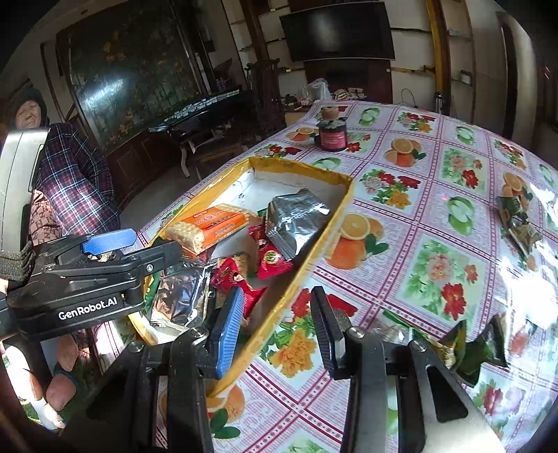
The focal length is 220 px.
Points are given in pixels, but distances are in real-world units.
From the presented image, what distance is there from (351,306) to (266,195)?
0.21 metres

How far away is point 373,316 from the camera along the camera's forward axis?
0.561ft

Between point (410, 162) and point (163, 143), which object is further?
point (163, 143)

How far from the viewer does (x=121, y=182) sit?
2.13m

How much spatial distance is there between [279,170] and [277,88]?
1.53 m

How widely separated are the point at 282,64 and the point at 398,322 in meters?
2.99

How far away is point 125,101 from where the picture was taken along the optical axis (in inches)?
71.83

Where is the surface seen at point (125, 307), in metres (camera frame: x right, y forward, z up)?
(-0.075, 0.084, -0.036)

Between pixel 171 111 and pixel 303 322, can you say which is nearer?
pixel 303 322

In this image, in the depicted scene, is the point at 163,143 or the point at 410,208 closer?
the point at 410,208

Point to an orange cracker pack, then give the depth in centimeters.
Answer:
(212, 224), 24.0 centimeters

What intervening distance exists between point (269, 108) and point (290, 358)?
166.2 centimetres

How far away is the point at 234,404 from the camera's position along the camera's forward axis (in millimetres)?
141

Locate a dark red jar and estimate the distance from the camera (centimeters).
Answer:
[333,134], 36.6 centimeters

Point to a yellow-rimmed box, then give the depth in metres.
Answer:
(307, 265), 0.190 metres

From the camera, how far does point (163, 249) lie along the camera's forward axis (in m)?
0.14

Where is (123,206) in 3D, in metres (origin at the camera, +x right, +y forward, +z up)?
(-1.913, 2.194, 0.364)

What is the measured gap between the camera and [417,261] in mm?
195

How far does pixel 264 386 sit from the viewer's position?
0.491 feet

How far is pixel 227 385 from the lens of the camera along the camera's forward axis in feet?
0.45
